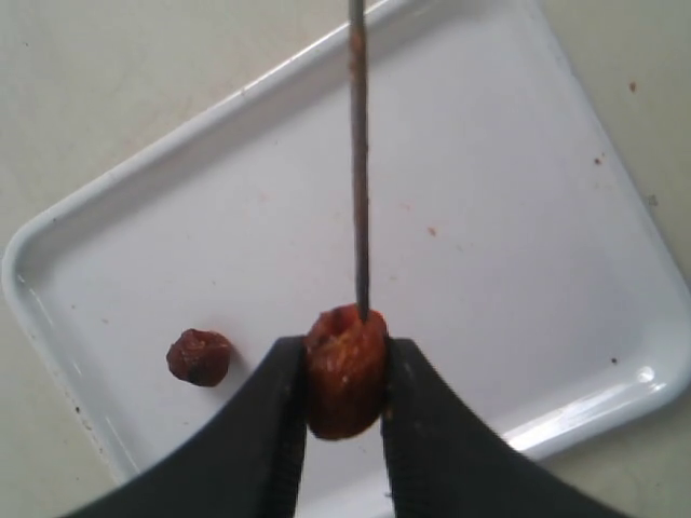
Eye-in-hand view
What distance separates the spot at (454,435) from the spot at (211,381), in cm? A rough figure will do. 17 centimeters.
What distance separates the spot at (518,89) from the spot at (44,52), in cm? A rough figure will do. 20 centimeters.
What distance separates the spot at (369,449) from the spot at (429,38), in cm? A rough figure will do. 18 centimeters.
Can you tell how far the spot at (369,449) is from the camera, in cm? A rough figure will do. 24 centimeters.
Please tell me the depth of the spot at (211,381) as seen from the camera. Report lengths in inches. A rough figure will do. 9 inches.
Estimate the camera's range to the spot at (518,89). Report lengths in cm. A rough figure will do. 21 centimeters.
